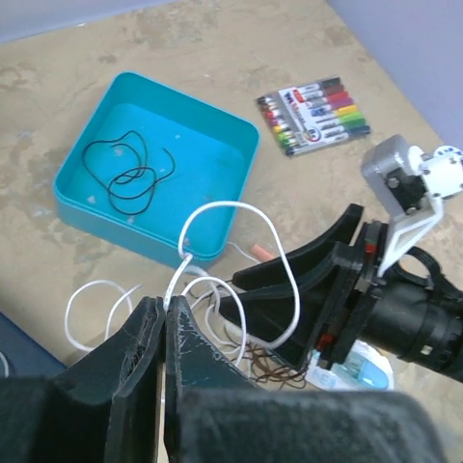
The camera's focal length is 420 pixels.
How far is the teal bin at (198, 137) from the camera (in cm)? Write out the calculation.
True size ≈ 19.5 cm
Opposite edges: (122, 246), (188, 95)
Apparent size = sqrt((188 - 122)^2 + (246 - 95)^2) = 165 px
Depth = focal length * true size / apparent size = 420 * 19.5 / 165 = 49.6 cm
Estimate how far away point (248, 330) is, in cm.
31.9
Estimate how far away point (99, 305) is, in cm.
43.1
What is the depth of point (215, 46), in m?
0.602
